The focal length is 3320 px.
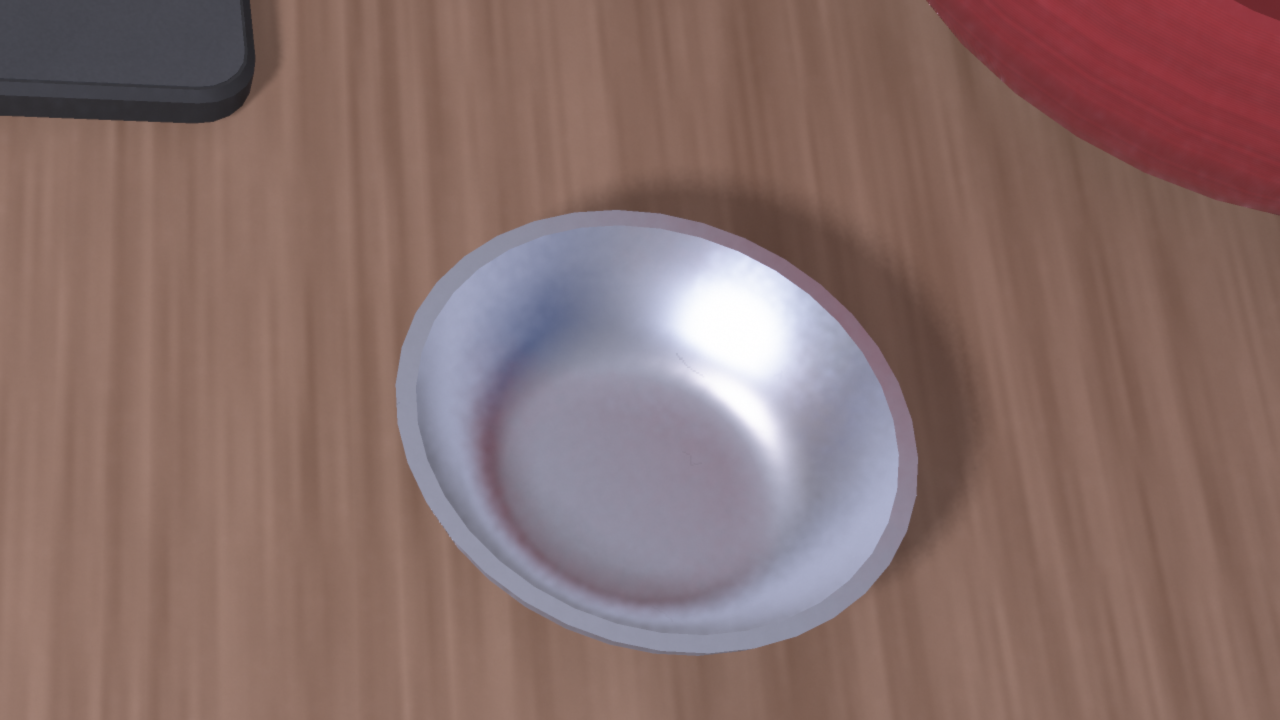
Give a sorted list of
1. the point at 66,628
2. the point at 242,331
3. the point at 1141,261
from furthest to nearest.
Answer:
the point at 1141,261 > the point at 242,331 > the point at 66,628

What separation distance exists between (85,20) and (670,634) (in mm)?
143

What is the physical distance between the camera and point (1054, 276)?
553mm

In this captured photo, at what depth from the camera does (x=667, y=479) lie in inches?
19.86

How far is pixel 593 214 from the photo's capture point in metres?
0.510

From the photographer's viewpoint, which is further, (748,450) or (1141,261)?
(1141,261)

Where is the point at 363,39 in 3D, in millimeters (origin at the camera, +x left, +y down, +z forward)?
(46, -53, 548)

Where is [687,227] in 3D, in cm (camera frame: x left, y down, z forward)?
(-0.7, -2.1, 51.3)

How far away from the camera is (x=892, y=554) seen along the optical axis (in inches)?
19.11

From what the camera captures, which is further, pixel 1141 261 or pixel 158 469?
pixel 1141 261

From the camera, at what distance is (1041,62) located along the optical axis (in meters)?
0.513

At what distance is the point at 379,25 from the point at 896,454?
0.120 meters

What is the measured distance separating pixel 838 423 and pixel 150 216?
4.39 inches

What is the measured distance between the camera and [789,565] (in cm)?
49.7

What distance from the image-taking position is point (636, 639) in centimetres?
46.6

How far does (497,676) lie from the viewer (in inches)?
18.95

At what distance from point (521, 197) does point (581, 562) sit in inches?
2.85

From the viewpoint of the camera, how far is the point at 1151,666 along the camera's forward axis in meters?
0.510

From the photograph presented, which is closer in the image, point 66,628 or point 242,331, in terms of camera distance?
point 66,628

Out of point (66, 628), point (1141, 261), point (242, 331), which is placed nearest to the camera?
point (66, 628)

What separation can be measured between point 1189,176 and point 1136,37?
41 millimetres

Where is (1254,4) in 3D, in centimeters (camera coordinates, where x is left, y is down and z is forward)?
(-11.1, -6.4, 59.8)
